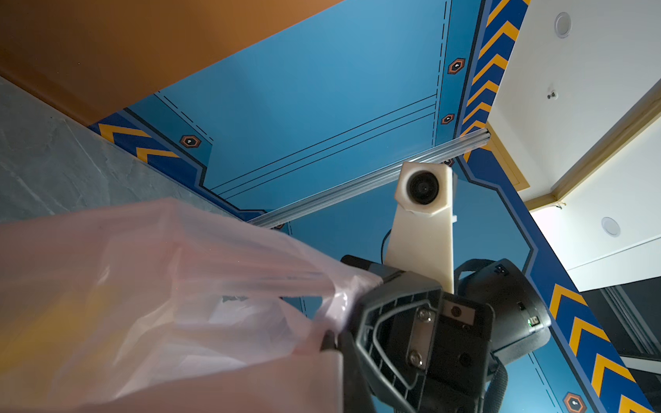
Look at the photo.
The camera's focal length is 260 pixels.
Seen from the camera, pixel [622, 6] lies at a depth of 128.3 centimetres.
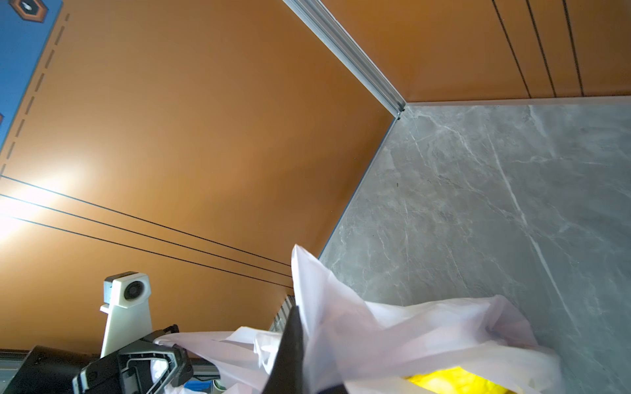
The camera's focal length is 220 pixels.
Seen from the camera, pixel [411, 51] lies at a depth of 52.0 centimetres.
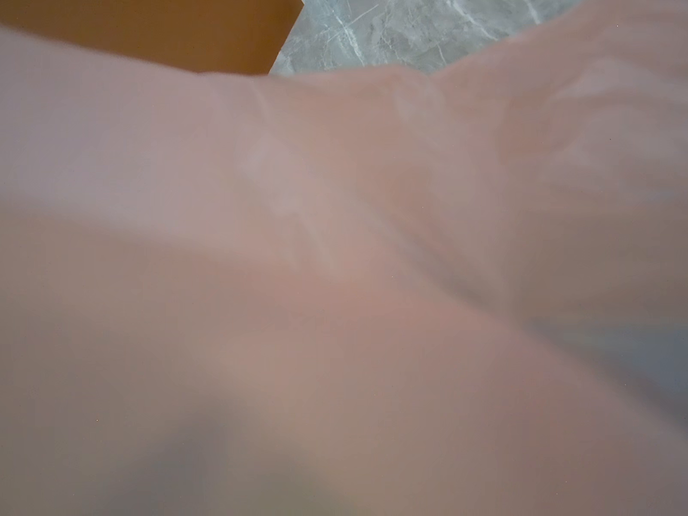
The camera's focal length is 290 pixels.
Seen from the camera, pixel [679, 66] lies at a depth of 14.4 centimetres.
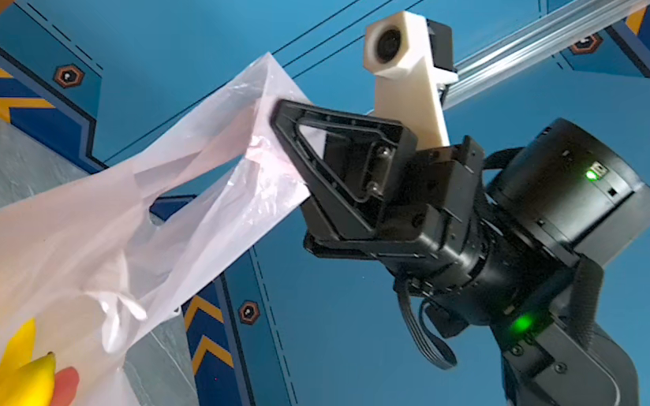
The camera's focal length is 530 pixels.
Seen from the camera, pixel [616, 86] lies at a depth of 95.9 centimetres.
